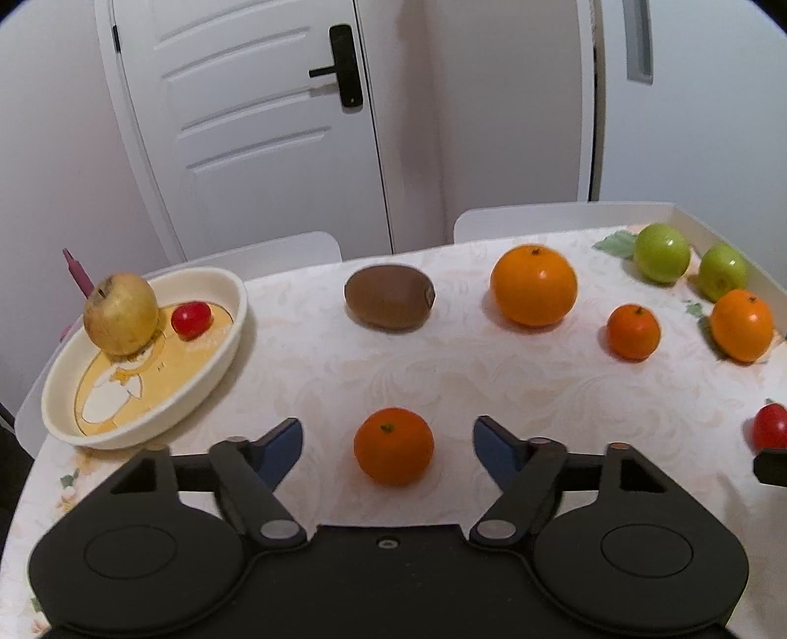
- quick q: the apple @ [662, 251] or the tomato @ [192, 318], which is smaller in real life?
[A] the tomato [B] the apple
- [A]
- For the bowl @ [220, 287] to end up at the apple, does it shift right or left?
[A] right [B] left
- [A]
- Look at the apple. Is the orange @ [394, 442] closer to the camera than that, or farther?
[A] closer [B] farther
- [A]
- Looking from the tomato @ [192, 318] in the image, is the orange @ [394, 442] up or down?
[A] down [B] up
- [A]
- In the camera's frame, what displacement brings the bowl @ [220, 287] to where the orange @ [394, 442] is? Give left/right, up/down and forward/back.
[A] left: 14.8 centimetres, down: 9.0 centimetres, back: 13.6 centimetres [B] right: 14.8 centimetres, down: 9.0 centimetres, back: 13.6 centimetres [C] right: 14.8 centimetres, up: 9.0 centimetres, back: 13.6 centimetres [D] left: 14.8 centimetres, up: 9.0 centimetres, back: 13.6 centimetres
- [B]
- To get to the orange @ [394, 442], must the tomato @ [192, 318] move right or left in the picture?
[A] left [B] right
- [B]
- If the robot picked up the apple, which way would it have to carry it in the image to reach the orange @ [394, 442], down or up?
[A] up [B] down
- [B]
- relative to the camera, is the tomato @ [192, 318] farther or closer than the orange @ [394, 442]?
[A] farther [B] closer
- [A]
